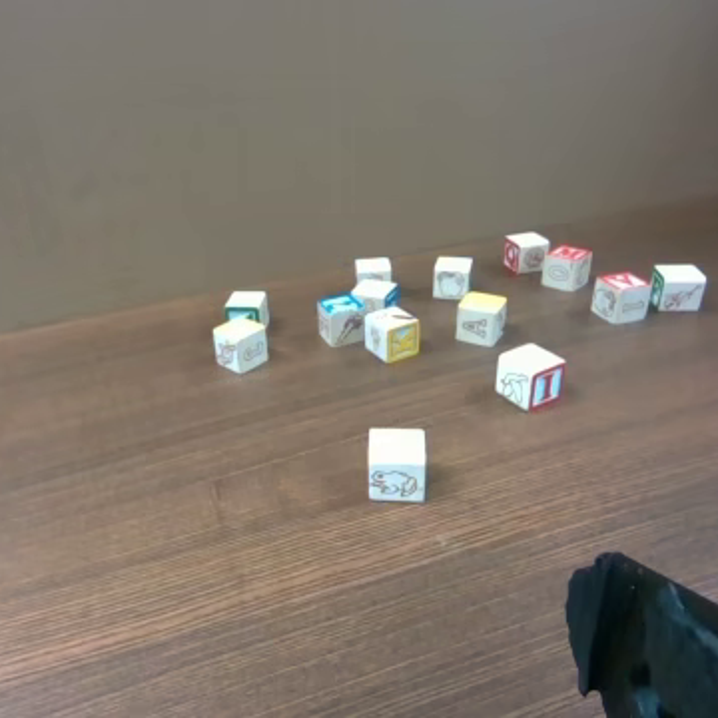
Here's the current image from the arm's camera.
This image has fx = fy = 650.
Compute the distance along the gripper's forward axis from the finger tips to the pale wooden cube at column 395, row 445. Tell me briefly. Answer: Something like 9.1 inches.
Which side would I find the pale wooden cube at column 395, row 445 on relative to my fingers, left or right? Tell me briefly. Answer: Right, judging by the image.
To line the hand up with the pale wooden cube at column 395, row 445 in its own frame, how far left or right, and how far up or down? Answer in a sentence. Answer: You'd move 2.6 inches to the right and 5.0 inches down.
